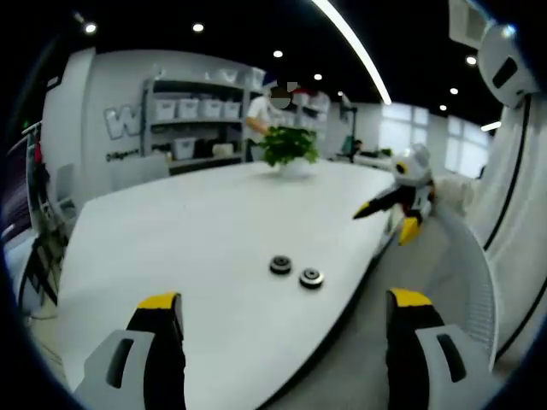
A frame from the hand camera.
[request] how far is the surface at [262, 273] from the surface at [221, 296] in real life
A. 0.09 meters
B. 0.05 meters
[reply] A
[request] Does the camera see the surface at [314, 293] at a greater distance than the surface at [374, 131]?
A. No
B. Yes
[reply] A
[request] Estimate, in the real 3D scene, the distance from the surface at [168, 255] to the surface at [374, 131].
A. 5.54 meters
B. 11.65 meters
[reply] A
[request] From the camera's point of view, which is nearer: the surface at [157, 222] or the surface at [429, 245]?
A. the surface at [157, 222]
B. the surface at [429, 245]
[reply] B
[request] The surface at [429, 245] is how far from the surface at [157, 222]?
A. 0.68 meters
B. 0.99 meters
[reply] A
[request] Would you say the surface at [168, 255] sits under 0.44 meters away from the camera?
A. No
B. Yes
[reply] B
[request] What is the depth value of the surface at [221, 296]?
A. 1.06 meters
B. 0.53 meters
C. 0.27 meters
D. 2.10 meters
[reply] C
